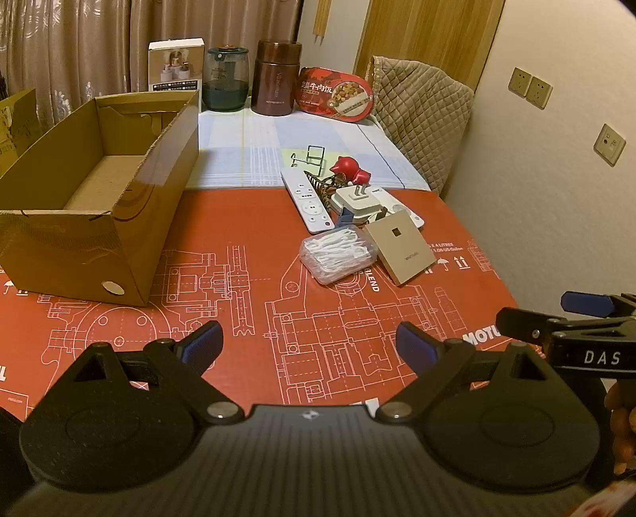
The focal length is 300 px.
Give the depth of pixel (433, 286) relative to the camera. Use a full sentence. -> The depth of pixel (433, 286) is 37.5 cm.
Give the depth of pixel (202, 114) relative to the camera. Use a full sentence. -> The depth of pixel (202, 114) is 64.5 cm.
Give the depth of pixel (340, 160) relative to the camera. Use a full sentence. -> The depth of pixel (340, 160) is 49.4 cm.
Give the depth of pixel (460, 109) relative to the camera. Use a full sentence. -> The depth of pixel (460, 109) is 84.9 cm.
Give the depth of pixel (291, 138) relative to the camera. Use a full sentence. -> The depth of pixel (291, 138) is 60.7 cm.
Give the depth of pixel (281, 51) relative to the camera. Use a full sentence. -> The depth of pixel (281, 51) is 57.8 cm.
